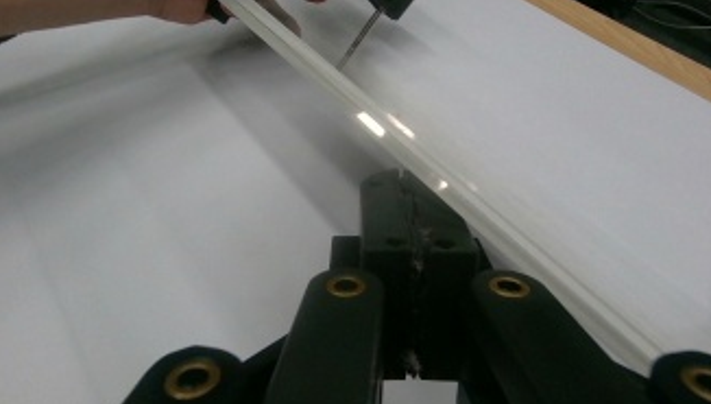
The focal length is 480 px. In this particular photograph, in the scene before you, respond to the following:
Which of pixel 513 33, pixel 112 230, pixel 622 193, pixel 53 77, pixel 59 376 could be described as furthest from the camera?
pixel 513 33

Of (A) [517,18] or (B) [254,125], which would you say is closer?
(B) [254,125]

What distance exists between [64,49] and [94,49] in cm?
2.4

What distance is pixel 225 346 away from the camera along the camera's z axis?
9.07 inches

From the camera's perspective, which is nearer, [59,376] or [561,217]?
[59,376]

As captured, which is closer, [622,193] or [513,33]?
[622,193]

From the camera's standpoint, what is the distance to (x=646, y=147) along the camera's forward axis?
340 millimetres

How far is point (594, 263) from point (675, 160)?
0.406ft

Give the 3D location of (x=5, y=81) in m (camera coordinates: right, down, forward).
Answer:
(-0.260, -0.089, 0.345)

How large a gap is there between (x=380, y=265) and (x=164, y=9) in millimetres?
294

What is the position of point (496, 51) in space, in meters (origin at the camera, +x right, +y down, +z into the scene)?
(0.122, -0.131, 0.408)

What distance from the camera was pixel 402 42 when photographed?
0.41 m

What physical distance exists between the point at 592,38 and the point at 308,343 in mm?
460

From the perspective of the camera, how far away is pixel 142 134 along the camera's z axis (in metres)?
0.32

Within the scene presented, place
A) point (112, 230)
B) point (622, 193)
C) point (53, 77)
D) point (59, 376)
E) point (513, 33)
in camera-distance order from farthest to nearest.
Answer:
1. point (513, 33)
2. point (53, 77)
3. point (622, 193)
4. point (112, 230)
5. point (59, 376)

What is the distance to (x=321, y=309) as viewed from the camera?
68 mm

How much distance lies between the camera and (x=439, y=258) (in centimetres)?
7.8

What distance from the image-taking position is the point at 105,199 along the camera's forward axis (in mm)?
282

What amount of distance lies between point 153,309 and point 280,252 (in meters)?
0.07

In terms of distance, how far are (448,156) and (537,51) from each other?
0.541ft

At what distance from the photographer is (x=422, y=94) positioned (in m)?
0.36

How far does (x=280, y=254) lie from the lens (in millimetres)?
264

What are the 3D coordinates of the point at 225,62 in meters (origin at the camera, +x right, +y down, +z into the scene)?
(-0.104, -0.112, 0.375)
